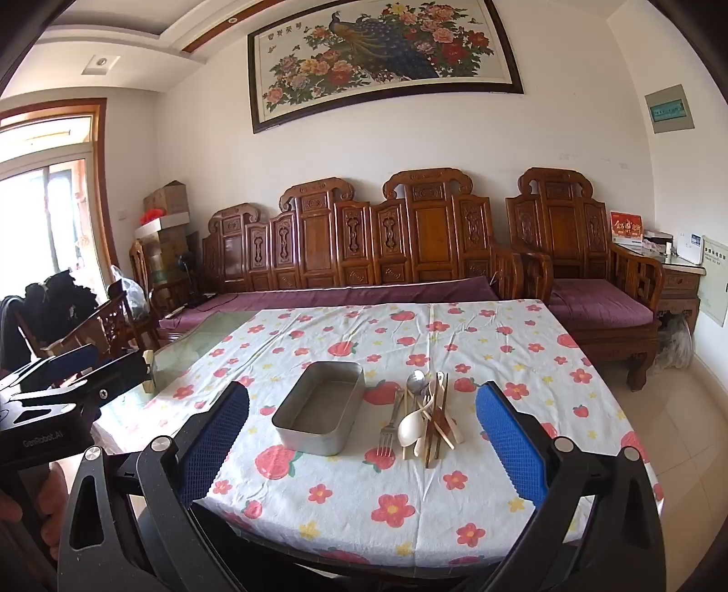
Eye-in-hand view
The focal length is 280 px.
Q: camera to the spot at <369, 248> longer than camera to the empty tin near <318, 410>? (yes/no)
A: Yes
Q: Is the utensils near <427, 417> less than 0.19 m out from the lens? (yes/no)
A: No
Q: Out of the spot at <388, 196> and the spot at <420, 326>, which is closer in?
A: It's the spot at <420, 326>.
